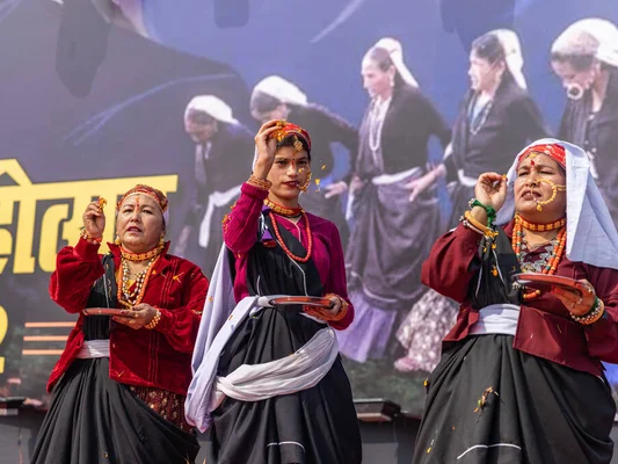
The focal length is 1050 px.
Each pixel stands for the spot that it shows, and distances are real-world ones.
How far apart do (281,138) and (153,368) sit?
1173 mm

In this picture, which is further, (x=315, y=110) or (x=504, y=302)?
(x=315, y=110)

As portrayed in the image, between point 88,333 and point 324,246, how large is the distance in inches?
45.0

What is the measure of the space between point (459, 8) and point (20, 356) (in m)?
3.01

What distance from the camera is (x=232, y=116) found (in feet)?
18.8

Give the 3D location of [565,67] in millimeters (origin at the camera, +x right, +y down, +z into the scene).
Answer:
(1238, -792, 5070)

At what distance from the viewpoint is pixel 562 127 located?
5027 millimetres

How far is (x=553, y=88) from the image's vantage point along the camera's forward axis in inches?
200

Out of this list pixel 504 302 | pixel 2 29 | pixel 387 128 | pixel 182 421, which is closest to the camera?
pixel 504 302

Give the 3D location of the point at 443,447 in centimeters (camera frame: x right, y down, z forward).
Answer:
(44, 71, 347)

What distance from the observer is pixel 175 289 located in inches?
179

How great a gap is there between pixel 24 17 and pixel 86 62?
1.90 feet

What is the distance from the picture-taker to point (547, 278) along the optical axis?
3.21m

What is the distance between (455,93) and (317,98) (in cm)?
75

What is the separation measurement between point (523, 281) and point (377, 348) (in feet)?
6.54

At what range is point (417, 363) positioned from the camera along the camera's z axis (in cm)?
507

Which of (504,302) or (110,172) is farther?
(110,172)

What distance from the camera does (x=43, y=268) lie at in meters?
5.96

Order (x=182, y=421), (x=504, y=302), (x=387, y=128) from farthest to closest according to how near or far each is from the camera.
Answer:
(x=387, y=128) → (x=182, y=421) → (x=504, y=302)

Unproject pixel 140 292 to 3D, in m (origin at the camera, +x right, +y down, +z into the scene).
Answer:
(-0.72, 0.26, 4.51)

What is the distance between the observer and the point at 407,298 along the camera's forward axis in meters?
5.18

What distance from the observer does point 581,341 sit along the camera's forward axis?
3.51m

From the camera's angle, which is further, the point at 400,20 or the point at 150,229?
the point at 400,20
